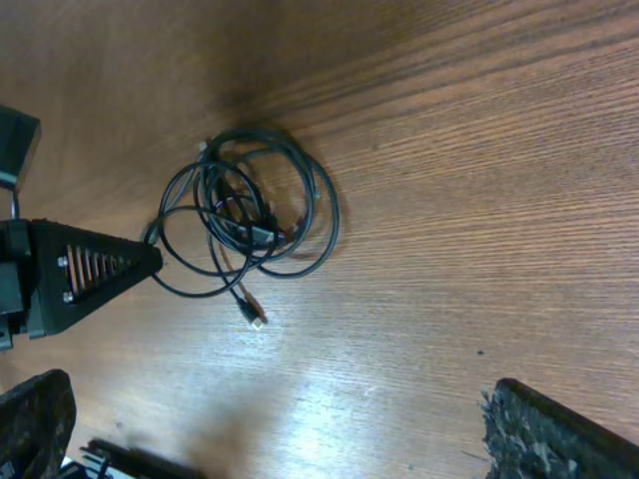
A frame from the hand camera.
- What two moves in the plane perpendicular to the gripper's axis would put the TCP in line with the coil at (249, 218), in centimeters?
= left: 2.8; down: 4.8
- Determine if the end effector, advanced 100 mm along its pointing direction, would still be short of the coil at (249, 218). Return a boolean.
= True
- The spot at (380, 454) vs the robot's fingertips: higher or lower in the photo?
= Lower
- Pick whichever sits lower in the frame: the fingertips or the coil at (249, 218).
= The fingertips
